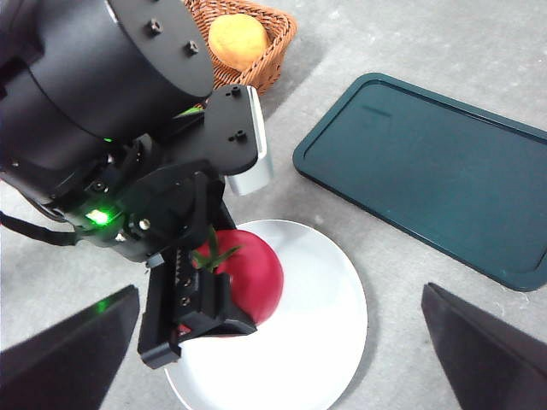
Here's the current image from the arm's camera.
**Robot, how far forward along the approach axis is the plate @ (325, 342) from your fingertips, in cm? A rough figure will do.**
16 centimetres forward.

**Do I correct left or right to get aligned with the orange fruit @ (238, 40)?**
My answer: left.

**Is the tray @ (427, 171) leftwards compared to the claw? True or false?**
false

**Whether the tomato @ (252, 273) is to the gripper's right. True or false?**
false

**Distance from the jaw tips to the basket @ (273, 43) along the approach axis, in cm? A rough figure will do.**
The basket @ (273, 43) is 38 centimetres ahead.

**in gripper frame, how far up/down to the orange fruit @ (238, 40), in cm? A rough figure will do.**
Go 9 centimetres up.

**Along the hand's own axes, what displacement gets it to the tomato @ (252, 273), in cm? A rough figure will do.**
Move 2 centimetres left, 5 centimetres down and 10 centimetres forward.

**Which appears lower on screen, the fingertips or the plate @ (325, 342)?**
In the shot, the plate @ (325, 342) appears lower than the fingertips.

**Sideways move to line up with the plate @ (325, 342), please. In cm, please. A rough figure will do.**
I'd say 4 centimetres right.

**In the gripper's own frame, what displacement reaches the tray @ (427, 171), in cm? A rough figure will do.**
The hand-frame displacement from the fingertips to the tray @ (427, 171) is 15 centimetres right, 4 centimetres down and 27 centimetres forward.

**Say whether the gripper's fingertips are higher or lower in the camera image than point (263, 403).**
The gripper's fingertips are higher in the camera image.

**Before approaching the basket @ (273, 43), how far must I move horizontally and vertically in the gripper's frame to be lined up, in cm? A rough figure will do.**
To line the gripper up with the basket @ (273, 43) in its own frame, it should move 1 centimetre left and 8 centimetres up.

